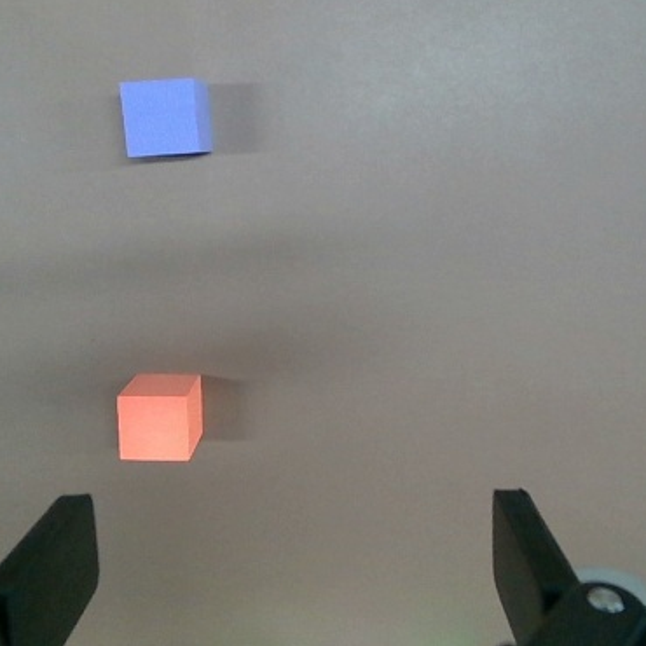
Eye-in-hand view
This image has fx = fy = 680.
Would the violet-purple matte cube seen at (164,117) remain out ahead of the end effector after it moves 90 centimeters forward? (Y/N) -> N
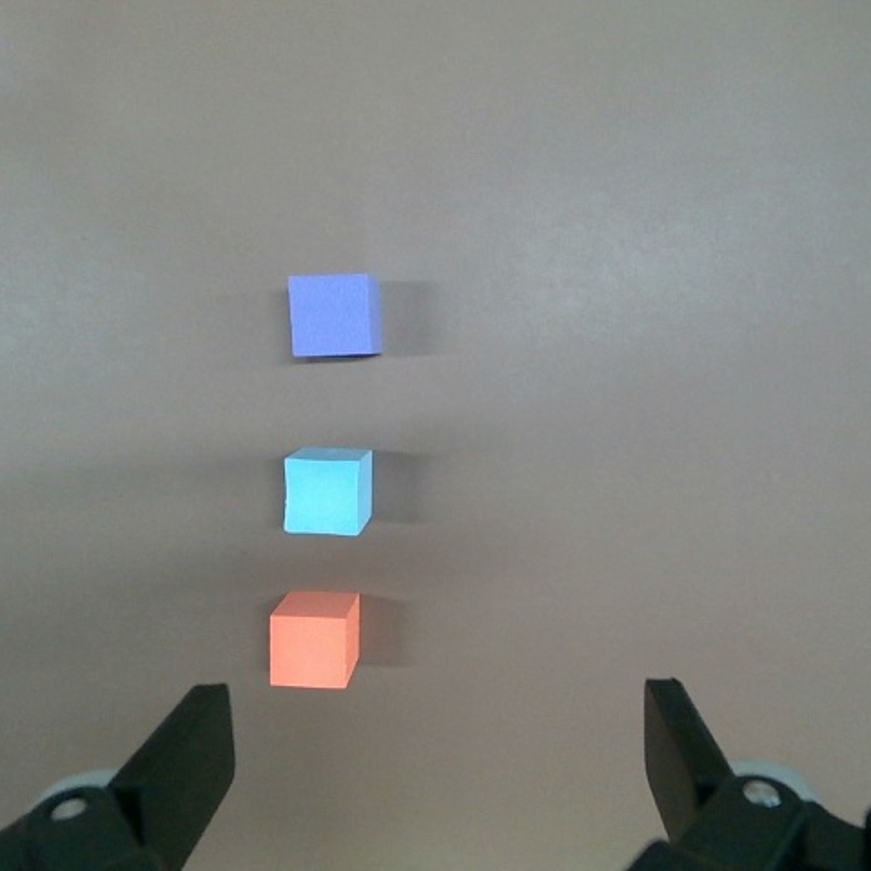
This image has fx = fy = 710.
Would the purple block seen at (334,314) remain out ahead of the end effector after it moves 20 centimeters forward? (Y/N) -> Y
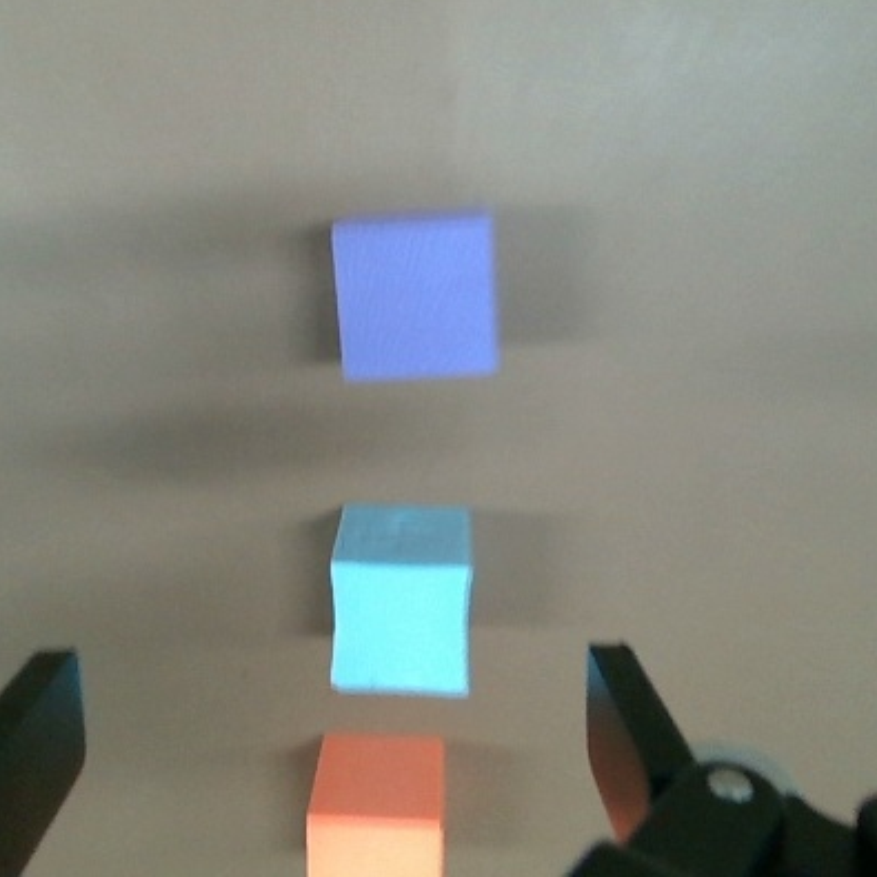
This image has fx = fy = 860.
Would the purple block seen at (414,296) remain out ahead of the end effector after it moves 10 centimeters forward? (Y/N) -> Y
